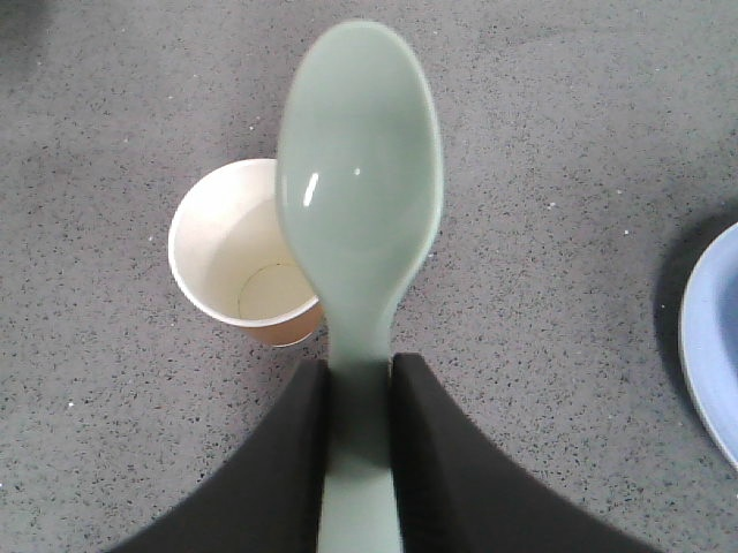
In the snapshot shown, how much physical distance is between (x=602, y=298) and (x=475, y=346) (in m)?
0.100

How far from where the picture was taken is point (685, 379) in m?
0.390

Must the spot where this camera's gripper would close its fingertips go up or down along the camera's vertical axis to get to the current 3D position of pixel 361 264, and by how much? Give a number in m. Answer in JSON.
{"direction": "up", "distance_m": 0.027}

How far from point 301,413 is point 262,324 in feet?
0.592

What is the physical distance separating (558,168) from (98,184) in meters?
0.355

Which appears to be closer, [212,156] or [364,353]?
[364,353]

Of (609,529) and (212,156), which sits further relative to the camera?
(212,156)

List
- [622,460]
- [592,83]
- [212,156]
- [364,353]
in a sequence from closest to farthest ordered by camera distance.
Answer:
[364,353] → [622,460] → [212,156] → [592,83]

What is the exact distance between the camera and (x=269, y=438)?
0.084 m

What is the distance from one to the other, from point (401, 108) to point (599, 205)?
1.121ft

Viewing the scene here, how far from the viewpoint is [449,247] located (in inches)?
16.63

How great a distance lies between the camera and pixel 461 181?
1.454 feet

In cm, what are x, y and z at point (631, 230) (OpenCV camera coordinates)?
(20.6, -1.5, 43.0)

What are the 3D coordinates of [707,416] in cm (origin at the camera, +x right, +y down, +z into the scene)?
(21.8, 10.4, 35.7)

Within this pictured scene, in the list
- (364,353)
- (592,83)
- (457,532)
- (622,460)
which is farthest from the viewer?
(592,83)

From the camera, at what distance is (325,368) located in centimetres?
11.1

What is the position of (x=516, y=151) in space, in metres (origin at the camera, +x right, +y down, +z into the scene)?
(0.126, -0.079, 0.454)

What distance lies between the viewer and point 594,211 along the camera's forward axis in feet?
1.430

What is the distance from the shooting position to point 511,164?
0.450 metres

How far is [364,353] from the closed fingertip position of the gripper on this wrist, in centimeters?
0.9

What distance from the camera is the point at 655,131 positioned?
46.3 cm

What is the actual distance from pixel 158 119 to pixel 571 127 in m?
0.331

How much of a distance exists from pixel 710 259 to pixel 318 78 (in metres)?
0.359

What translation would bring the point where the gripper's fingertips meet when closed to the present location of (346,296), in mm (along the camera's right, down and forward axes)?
(-3, -20, 7)

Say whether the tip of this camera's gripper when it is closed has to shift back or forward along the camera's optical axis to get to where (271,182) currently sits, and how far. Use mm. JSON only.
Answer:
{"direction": "forward", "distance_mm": 191}

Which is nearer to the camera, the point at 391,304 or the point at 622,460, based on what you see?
the point at 391,304

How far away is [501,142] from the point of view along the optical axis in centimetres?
45.7
